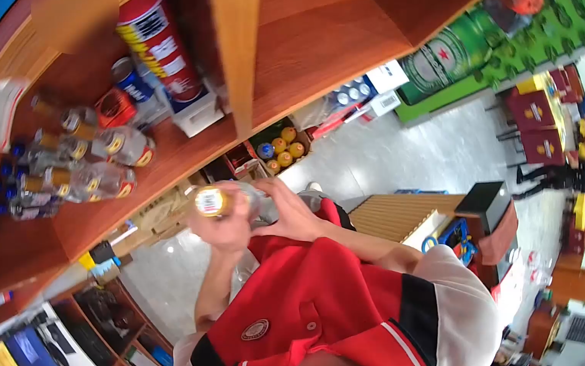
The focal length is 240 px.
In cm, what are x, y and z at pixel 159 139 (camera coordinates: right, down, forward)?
(-31.2, -10.1, 48.3)

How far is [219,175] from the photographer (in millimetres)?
1221

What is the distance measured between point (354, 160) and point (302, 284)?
150.3 cm

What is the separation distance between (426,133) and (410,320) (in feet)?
6.642

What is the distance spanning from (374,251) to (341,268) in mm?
148

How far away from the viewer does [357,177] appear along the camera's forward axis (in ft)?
5.528

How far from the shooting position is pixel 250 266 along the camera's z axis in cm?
53.6

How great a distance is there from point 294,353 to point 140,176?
488 millimetres

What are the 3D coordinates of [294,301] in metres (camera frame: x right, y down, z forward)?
(0.004, 0.163, 0.295)

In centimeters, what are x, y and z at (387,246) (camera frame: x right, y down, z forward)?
(19.7, 13.0, 44.4)

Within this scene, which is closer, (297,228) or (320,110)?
(297,228)

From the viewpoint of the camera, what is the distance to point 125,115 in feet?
1.332

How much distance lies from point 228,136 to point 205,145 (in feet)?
0.185

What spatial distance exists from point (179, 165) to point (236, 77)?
1.075 feet

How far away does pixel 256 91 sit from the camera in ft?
1.729

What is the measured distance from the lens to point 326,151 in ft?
5.616

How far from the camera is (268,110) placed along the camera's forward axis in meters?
0.544

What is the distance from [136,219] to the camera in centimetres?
69.7

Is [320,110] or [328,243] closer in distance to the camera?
[328,243]

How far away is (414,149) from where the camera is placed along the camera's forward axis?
1768mm
